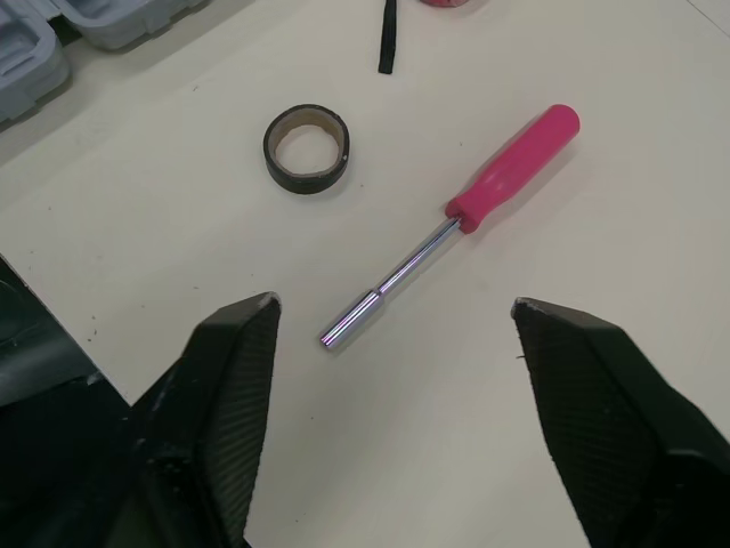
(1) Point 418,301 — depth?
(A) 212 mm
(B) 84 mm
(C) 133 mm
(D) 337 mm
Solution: (A)
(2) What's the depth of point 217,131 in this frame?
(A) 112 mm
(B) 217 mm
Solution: (B)
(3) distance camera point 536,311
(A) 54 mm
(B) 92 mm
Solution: (B)
